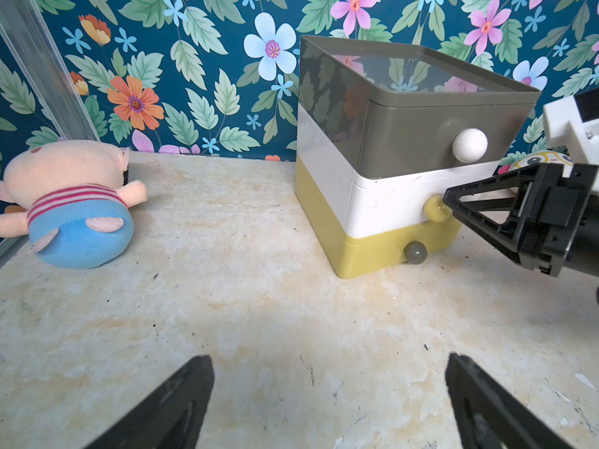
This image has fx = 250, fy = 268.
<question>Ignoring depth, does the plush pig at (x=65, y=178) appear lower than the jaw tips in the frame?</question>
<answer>no</answer>
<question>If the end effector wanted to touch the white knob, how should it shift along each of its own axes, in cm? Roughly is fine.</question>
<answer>right 12; up 5; forward 17</answer>
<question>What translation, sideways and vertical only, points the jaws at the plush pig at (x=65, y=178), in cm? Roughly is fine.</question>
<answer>left 30; up 1</answer>
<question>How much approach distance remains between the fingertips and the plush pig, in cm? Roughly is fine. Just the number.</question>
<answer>21</answer>
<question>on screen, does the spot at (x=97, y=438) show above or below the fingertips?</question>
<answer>below</answer>
